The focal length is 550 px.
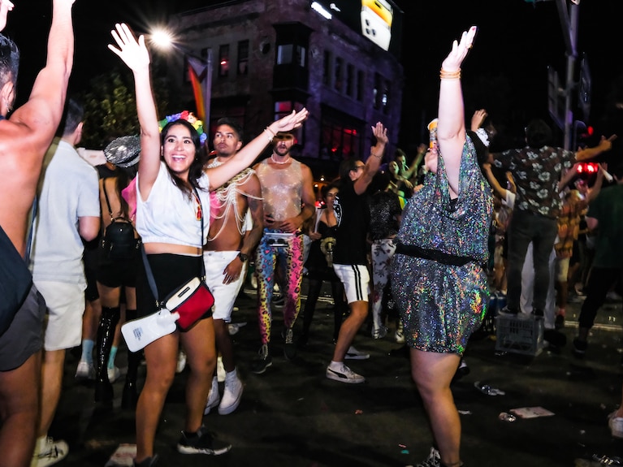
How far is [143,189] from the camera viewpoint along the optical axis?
10.4 feet

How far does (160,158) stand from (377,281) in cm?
455

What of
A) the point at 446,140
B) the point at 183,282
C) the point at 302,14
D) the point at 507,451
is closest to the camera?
the point at 446,140

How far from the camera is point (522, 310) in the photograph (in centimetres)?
726

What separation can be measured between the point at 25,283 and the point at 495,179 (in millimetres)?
5776

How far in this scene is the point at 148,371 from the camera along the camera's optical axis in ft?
10.2

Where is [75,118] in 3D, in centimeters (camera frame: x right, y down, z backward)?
(-160, -78, -371)

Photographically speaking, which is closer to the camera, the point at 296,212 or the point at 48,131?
the point at 48,131

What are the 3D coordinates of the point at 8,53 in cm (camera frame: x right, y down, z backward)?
(-128, -76, -230)

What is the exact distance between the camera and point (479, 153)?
10.2 feet

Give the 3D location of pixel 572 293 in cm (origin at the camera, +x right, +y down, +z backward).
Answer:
(530, 122, -1139)

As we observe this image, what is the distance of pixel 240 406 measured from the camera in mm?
4557

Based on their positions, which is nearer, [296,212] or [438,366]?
[438,366]

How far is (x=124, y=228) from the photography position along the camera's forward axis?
14.4 feet

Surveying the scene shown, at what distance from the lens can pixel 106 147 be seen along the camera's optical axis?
4.48 m

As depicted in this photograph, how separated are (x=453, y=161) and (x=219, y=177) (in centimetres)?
160

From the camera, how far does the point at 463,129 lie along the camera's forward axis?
8.90 feet

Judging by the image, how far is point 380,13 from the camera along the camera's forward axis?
27.2 m

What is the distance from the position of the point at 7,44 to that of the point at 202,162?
1.43 m

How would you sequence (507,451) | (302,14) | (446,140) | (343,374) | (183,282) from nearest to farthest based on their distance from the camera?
(446,140) < (183,282) < (507,451) < (343,374) < (302,14)

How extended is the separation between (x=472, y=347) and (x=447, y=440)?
4.09 m

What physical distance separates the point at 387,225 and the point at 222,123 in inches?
117

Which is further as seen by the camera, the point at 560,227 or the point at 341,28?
the point at 341,28
